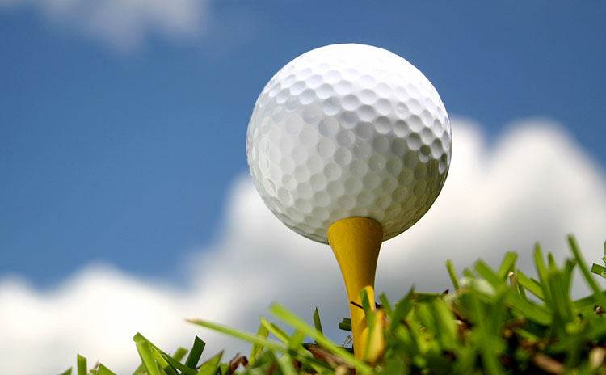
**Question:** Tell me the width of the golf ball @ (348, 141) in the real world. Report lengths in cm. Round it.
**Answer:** 5 cm.

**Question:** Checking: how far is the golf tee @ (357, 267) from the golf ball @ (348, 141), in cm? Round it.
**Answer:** 3 cm.

